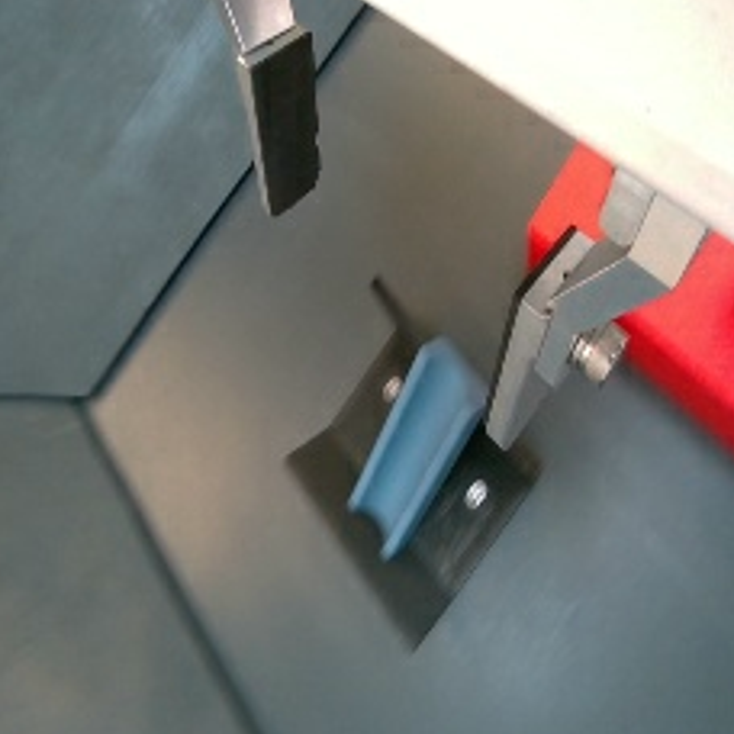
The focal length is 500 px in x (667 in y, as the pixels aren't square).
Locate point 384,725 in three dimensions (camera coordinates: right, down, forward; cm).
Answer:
(1.1, 17.2, 31.5)

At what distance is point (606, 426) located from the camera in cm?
30.9

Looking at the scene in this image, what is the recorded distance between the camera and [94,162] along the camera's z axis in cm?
38.2

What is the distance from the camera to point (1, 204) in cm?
37.4

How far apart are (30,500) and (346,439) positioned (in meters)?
0.243

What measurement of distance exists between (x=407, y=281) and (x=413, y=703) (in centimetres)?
21.1

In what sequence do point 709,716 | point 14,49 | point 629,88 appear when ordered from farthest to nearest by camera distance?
point 14,49 → point 709,716 → point 629,88

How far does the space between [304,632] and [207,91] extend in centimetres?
31.1

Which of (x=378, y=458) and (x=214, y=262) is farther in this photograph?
(x=214, y=262)

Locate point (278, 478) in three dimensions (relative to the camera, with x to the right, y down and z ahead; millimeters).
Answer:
(-64, 61, 365)

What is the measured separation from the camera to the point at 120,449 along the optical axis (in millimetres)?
409

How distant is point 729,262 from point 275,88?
0.805 feet

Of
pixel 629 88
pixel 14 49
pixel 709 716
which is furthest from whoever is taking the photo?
pixel 14 49

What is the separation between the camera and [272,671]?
0.342 metres

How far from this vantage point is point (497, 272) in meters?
0.345

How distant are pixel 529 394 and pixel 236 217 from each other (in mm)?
340

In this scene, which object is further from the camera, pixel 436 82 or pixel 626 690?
pixel 436 82

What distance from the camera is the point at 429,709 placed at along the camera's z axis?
0.309 metres

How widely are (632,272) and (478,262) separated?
26.4 centimetres

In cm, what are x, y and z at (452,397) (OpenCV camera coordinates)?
(4.5, 1.2, 26.9)

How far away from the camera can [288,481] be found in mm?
362

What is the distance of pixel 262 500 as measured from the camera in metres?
0.365
